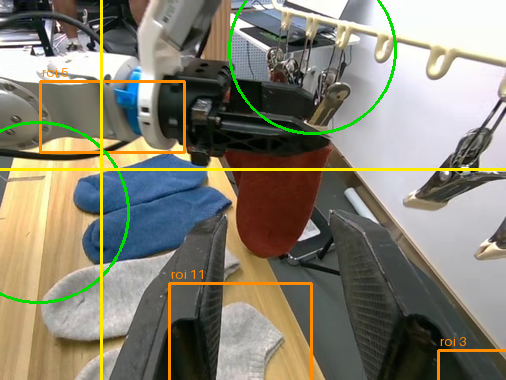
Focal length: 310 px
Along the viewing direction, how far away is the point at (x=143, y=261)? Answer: about 34.7 cm
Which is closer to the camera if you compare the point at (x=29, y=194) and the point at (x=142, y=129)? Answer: the point at (x=142, y=129)
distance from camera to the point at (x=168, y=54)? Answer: about 19.2 cm
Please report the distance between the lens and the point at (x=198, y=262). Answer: about 7.1 cm
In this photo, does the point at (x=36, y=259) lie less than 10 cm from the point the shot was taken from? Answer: nope
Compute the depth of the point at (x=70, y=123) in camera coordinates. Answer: about 21.4 cm
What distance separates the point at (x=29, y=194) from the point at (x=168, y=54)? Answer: about 35.0 cm
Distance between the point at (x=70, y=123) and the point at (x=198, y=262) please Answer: about 19.4 cm
